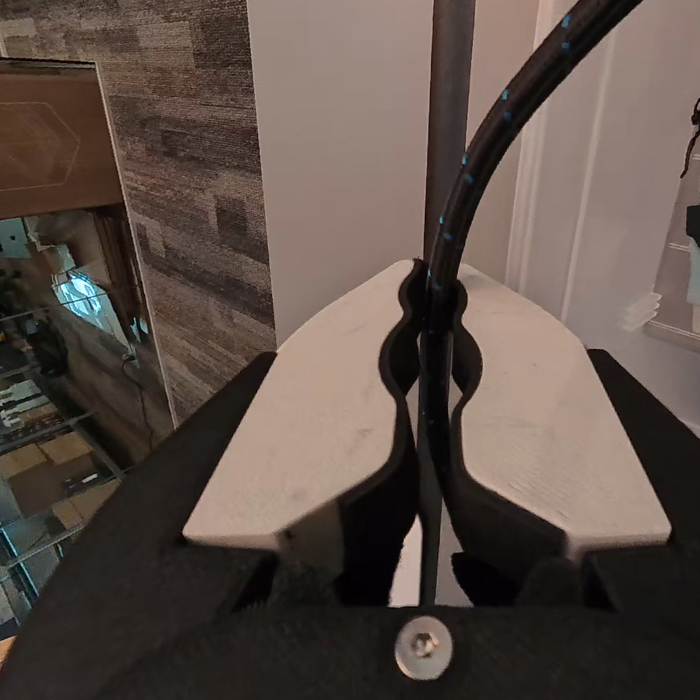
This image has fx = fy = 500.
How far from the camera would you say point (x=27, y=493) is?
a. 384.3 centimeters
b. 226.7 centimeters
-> a.
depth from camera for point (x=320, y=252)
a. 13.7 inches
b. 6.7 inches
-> a.
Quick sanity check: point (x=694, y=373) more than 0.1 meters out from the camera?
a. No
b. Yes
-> b.
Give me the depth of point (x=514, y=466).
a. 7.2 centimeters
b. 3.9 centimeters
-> a.
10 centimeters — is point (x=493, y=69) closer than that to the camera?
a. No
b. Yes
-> a.
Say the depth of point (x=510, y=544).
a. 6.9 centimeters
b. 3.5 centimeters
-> a.
